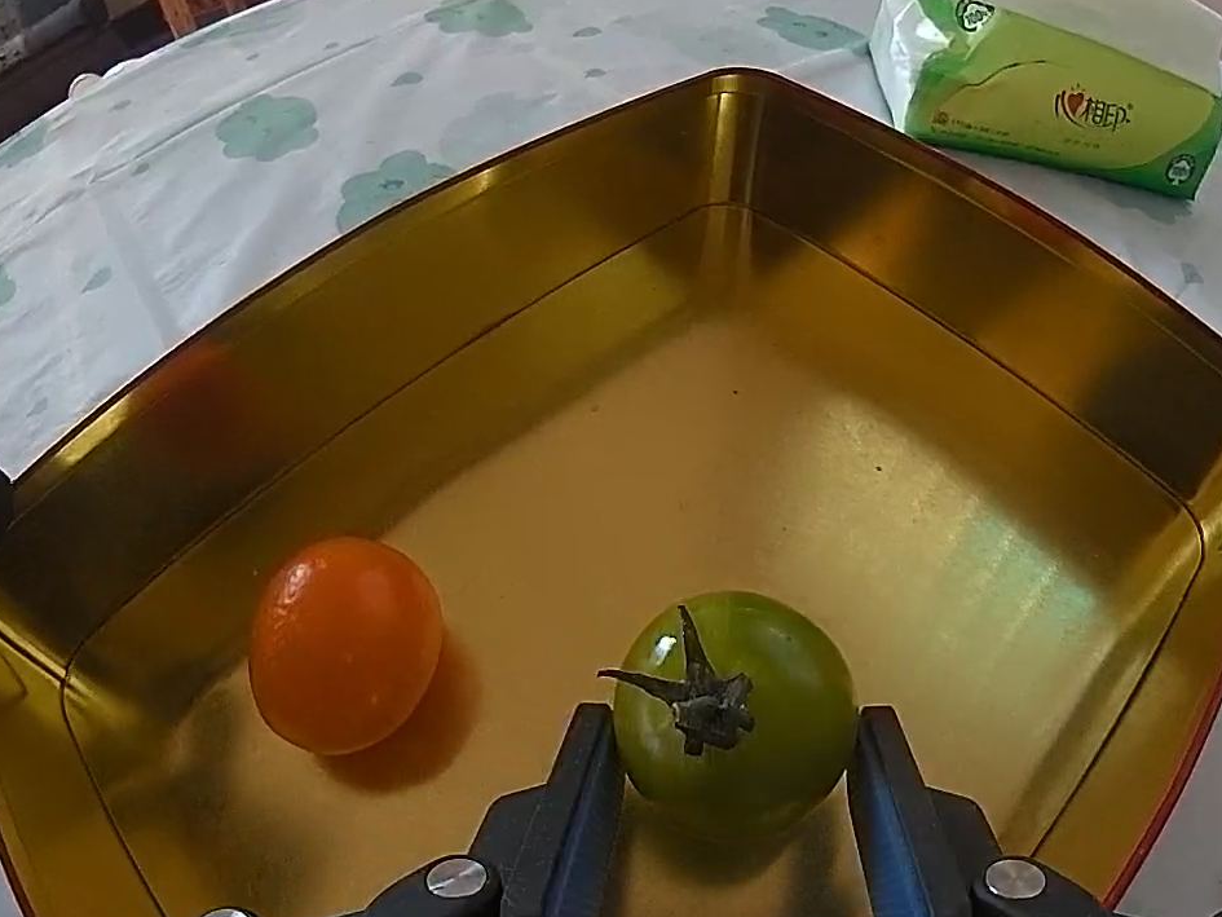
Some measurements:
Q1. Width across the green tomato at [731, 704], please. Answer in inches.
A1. 1.4

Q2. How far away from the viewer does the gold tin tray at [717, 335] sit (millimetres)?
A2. 203

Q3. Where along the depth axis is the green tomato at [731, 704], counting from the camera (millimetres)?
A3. 102

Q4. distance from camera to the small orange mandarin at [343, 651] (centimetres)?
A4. 11.8

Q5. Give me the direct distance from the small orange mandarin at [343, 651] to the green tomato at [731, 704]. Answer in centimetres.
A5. 6.6

